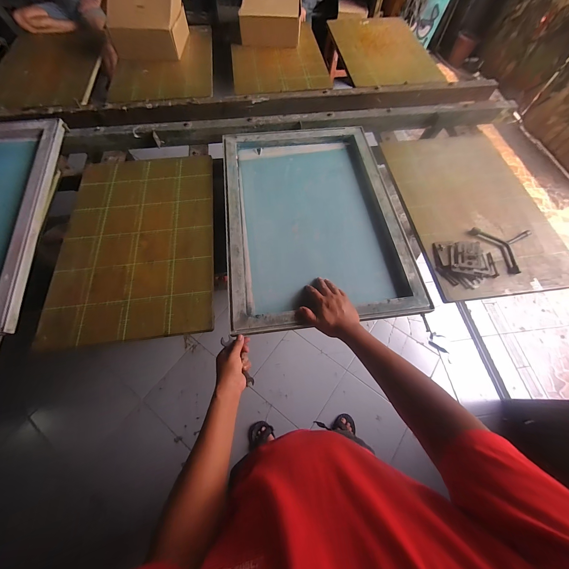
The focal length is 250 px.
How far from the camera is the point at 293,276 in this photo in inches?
25.37

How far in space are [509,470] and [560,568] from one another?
0.073 meters

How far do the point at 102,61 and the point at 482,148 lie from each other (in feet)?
4.981

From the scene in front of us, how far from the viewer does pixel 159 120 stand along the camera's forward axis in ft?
2.867

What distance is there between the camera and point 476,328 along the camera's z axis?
153.8 centimetres

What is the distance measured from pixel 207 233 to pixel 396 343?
50.36 inches

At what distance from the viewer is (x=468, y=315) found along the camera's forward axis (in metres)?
1.561

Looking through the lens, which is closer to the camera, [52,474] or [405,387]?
[405,387]

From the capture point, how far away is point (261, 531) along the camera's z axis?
266mm

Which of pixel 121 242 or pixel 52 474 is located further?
pixel 52 474

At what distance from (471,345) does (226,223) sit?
1608 mm

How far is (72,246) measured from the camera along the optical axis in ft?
2.184

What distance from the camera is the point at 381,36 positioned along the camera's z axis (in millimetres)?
1151

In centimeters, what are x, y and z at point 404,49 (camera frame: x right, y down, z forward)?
(52.4, -102.9, 109.5)

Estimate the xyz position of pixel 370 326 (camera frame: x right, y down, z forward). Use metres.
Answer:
(0.524, 0.257, 1.522)

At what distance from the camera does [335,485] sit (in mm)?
287

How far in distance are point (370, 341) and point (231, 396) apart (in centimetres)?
28.5

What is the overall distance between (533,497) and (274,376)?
1283mm

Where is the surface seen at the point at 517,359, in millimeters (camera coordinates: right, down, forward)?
(1349, 433, 1453)

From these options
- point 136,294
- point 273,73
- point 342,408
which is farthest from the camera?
point 342,408

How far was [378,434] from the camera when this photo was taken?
1.234 meters

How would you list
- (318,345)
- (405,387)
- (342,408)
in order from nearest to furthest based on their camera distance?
(405,387), (342,408), (318,345)
